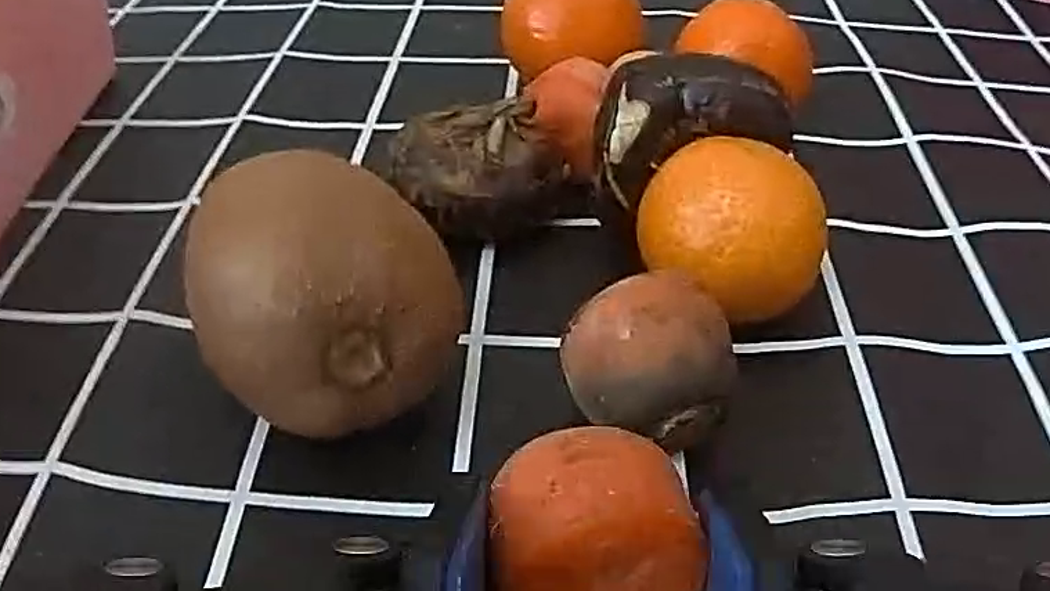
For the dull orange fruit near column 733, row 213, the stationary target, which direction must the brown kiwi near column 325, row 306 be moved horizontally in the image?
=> right
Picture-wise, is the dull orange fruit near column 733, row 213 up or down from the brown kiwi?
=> up
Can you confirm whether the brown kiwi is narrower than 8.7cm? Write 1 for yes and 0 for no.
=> 1
